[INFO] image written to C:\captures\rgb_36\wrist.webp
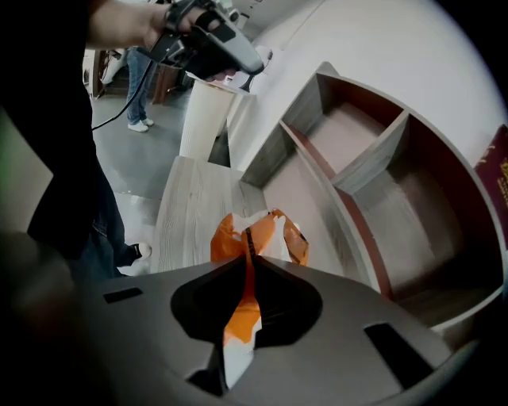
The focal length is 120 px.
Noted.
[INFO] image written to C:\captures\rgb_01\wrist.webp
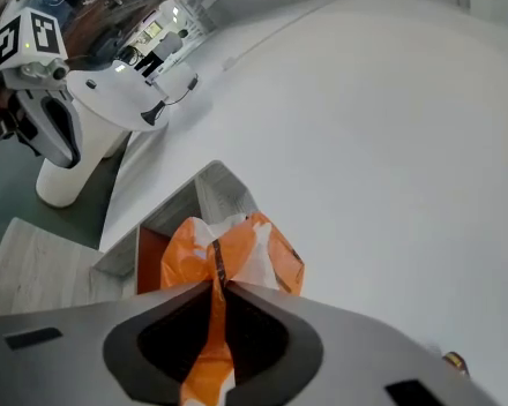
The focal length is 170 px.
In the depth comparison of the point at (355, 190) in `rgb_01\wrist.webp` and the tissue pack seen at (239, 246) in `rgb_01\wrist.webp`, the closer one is the tissue pack seen at (239, 246) in `rgb_01\wrist.webp`.
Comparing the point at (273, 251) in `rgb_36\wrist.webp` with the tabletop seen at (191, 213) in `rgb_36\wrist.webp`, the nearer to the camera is the point at (273, 251) in `rgb_36\wrist.webp`.
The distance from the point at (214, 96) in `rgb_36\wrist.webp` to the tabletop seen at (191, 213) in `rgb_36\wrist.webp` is 77.1 cm.
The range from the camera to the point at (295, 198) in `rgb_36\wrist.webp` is 44.7 cm.
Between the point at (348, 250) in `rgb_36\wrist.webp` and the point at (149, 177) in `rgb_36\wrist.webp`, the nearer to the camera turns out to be the point at (348, 250) in `rgb_36\wrist.webp`.
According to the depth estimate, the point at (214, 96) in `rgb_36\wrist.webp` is 62.6 cm from the camera.
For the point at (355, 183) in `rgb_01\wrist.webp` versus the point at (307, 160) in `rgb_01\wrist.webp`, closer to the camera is the point at (355, 183) in `rgb_01\wrist.webp`.
